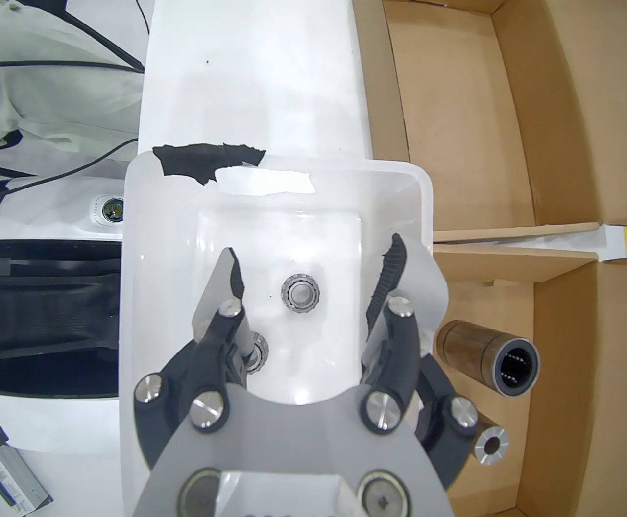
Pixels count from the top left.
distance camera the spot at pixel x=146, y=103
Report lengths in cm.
23.5
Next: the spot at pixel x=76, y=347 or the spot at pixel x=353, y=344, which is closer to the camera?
spot at pixel x=353, y=344
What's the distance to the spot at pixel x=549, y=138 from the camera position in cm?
24.0
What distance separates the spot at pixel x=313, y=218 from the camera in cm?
24.3
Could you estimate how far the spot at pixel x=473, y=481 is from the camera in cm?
23.7
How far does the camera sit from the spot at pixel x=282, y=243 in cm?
23.8
